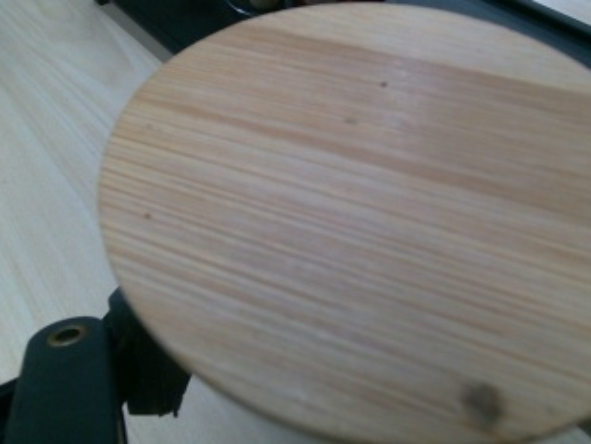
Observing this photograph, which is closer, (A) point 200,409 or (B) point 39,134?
(A) point 200,409

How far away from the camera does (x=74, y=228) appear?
18.9 cm

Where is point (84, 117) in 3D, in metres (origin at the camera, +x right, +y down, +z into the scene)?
(-0.120, -0.060, 0.233)

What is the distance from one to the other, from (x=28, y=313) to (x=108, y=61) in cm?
17.1

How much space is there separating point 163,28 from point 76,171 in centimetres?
11.8

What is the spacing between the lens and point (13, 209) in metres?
0.196

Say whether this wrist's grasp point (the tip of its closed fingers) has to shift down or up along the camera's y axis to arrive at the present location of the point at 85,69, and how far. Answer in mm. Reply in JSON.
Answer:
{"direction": "up", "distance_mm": 104}

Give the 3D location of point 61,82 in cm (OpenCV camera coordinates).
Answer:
(-14.4, -8.6, 25.2)

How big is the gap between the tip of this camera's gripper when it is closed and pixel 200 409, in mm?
83

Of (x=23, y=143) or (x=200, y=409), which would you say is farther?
(x=23, y=143)

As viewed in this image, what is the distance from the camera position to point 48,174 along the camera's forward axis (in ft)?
0.684

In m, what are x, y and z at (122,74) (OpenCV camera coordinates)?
(-0.108, -0.092, 0.255)

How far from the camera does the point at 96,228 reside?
0.189 m

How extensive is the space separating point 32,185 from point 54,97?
7.0 cm

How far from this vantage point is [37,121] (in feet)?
0.760

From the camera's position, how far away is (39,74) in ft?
0.843

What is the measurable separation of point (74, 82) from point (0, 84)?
1.77 inches

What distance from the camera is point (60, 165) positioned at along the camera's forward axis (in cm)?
21.2

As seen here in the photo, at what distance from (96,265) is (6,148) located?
10.0 centimetres

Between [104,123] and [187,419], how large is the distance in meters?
0.168

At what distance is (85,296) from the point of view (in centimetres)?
16.9

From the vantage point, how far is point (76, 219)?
19.2 centimetres

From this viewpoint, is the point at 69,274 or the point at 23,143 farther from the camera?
the point at 23,143

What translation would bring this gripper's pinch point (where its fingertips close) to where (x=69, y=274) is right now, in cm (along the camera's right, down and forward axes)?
(-11.0, 1.6, 6.4)
